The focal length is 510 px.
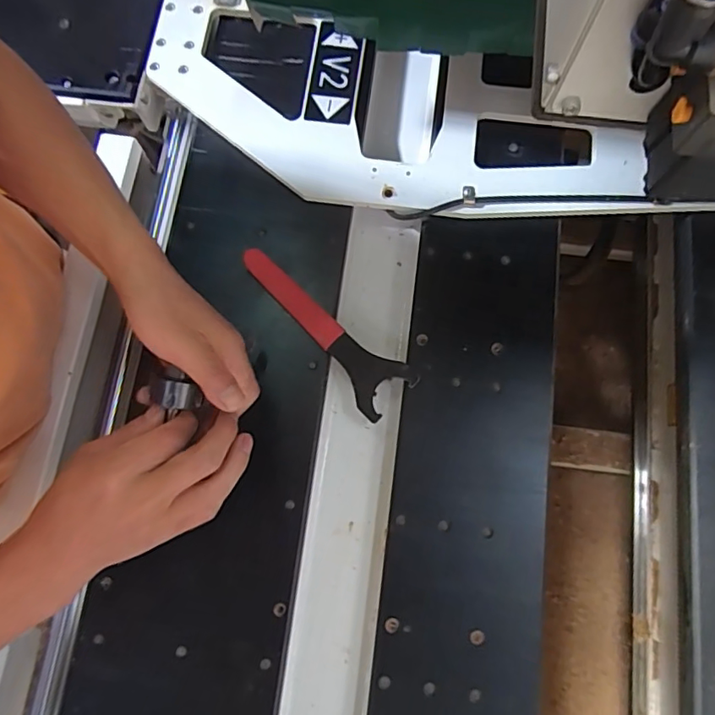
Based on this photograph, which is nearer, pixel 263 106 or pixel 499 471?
pixel 499 471

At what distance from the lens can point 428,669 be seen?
0.436m

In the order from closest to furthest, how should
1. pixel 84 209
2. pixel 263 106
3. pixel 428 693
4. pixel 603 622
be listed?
pixel 84 209
pixel 428 693
pixel 263 106
pixel 603 622

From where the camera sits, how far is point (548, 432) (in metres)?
0.481

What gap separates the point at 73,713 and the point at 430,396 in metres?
0.403

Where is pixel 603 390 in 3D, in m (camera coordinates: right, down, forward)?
(0.701, 0.093, 1.465)

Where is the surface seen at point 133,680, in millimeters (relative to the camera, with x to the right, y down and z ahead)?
(-186, 268, 427)

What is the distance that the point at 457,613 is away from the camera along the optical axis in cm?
44.6

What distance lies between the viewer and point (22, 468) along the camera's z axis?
48.2 cm

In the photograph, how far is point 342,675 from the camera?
0.456 meters

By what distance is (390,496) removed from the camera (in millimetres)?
487

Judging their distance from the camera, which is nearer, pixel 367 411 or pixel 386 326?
pixel 367 411

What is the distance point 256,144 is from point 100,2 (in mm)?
287

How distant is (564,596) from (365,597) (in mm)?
1080

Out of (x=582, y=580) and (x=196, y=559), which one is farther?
(x=582, y=580)

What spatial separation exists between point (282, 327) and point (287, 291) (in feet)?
0.119

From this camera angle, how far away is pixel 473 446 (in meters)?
0.480

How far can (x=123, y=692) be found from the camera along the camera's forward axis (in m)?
0.425

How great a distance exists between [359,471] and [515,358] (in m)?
0.187

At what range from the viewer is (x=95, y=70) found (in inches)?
23.34

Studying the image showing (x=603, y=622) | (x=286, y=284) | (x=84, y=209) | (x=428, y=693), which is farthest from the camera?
(x=603, y=622)

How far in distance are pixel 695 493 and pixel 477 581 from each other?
0.218 meters

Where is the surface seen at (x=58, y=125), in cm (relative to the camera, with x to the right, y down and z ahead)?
(-23.3, -18.1, 40.1)
